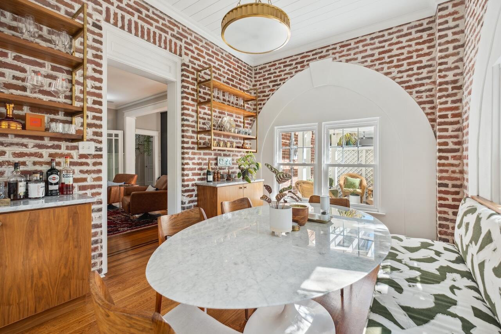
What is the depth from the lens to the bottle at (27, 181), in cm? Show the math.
Edges: (27, 173), (27, 197)
Real size across the view: about 19.7 cm
Size in the image = 197 - 173 = 24 px
Focal length: about 210 px
Depth = focal length * real size / size in the image = 210 * 19.7 / 24 = 172.4 cm
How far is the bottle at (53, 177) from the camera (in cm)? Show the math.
Edges: (52, 158), (52, 195)
Real size across the view: about 33.0 cm
Size in the image = 195 - 158 = 37 px
Depth = focal length * real size / size in the image = 210 * 33.0 / 37 = 187.3 cm
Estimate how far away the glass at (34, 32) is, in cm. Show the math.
Edges: (36, 22), (31, 41)
Real size across the view: about 14.0 cm
Size in the image = sqrt((36 - 31)^2 + (41 - 22)^2) = 20 px
Depth = focal length * real size / size in the image = 210 * 14.0 / 20 = 147.0 cm
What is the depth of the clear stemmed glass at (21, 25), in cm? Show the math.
Edges: (19, 16), (22, 38)
Real size across the view: about 16.1 cm
Size in the image = sqrt((22 - 19)^2 + (38 - 16)^2) = 22 px
Depth = focal length * real size / size in the image = 210 * 16.1 / 22 = 153.7 cm
